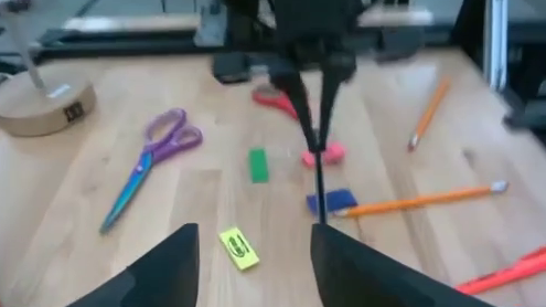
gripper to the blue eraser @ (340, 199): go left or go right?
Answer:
right
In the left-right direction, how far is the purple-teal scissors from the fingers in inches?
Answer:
2.6 inches to the left
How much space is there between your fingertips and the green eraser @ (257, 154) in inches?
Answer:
~12.7 inches
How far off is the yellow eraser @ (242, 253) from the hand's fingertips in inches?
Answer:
~8.9 inches
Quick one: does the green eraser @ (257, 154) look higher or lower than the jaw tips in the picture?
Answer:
higher
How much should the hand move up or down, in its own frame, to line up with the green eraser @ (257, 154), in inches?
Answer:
2.4 inches down
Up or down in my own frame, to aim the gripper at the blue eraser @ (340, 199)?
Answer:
down
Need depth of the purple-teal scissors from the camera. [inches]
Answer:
~18.0 inches
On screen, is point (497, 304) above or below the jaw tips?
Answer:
below
